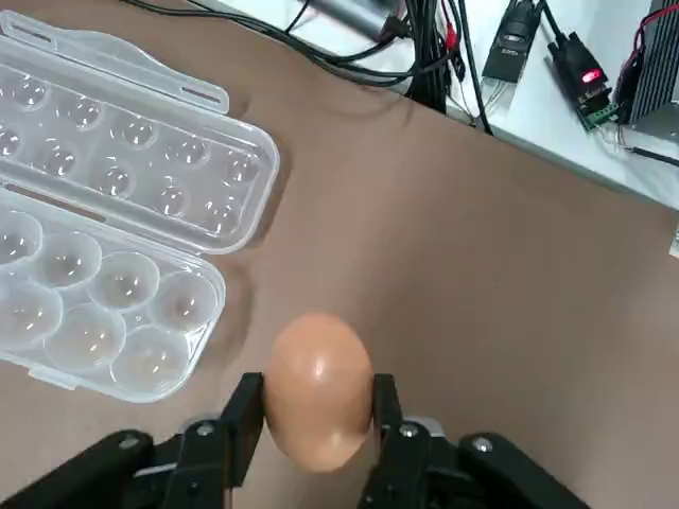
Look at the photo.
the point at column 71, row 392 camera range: 0.32 m
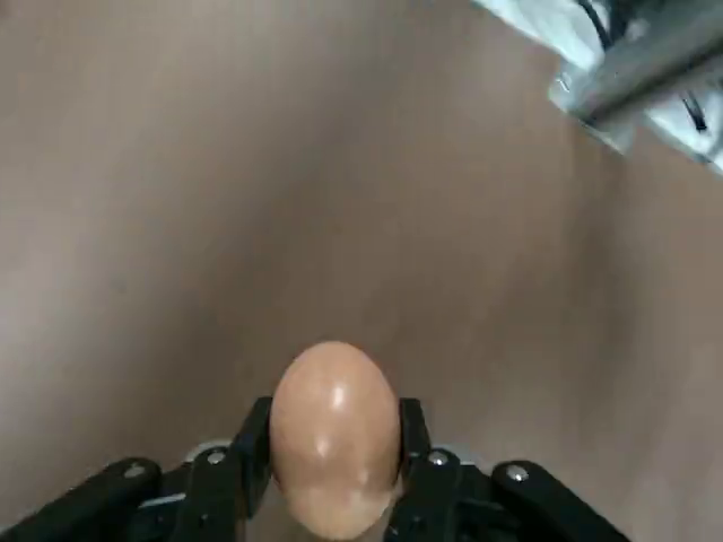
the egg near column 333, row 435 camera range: 0.13 m
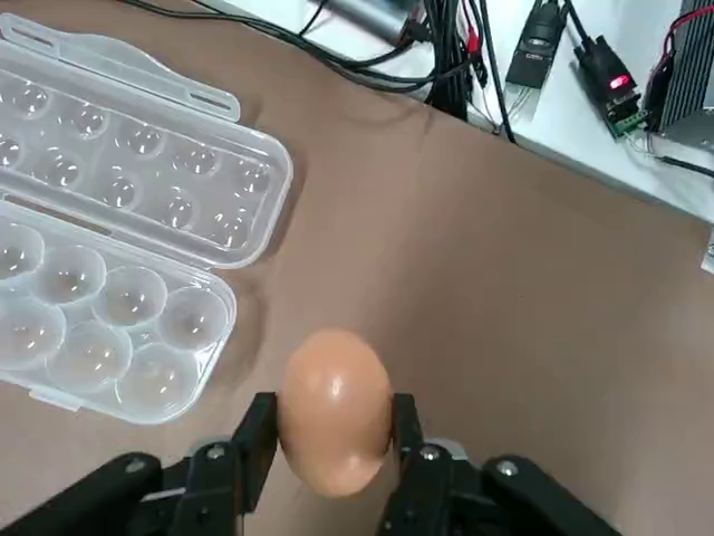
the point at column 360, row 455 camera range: 0.15 m
